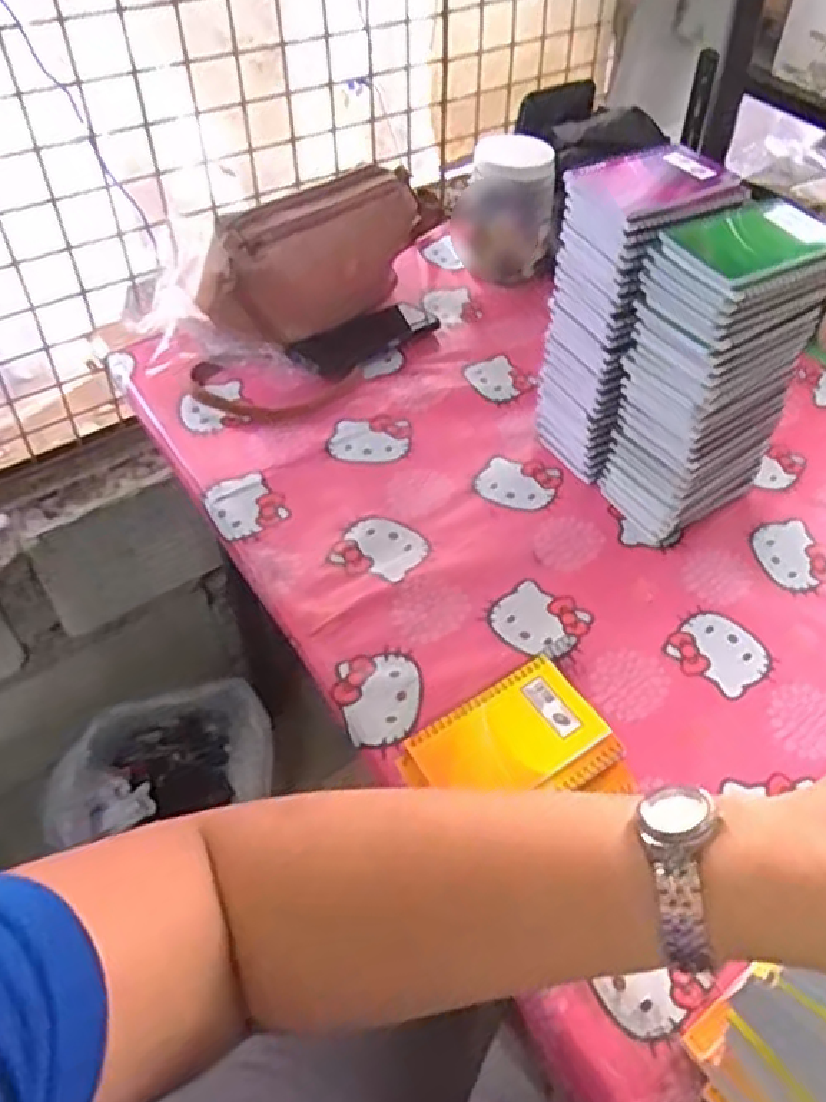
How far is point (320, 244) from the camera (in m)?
0.969
